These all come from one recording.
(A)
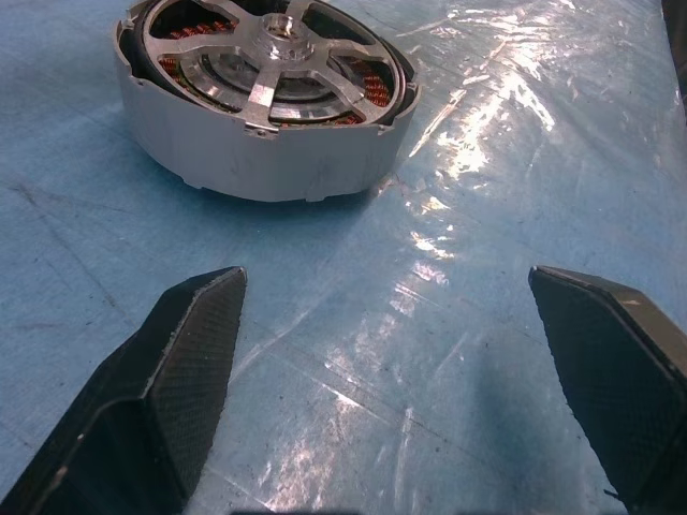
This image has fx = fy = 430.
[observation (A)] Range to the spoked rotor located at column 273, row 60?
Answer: Its depth is about 12.2cm.
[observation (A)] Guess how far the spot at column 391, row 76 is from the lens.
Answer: I'd say 13.3cm.
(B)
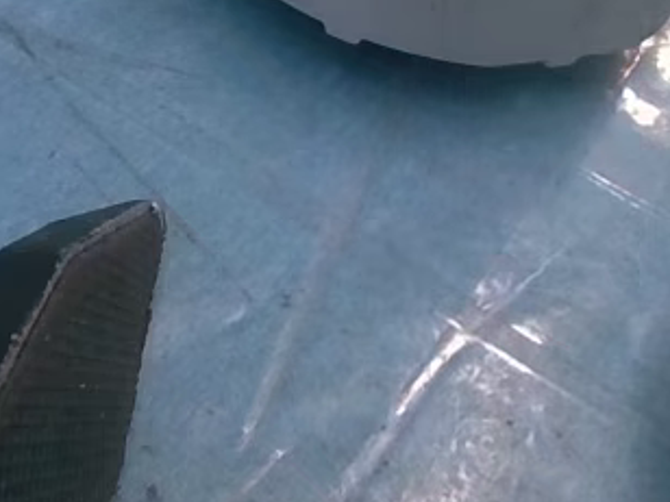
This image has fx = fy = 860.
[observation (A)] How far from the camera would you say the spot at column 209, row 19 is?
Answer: It's about 13.3cm away.
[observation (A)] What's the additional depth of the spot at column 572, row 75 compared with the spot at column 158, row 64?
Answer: Something like 15.6cm.
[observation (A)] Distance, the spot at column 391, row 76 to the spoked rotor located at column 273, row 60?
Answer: Estimated: 3.7cm.
